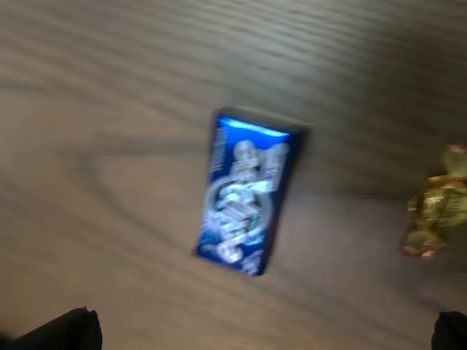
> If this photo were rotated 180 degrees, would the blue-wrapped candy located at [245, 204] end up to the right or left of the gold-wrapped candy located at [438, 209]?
right
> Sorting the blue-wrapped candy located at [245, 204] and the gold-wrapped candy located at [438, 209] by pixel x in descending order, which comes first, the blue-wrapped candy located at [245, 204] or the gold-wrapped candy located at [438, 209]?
the gold-wrapped candy
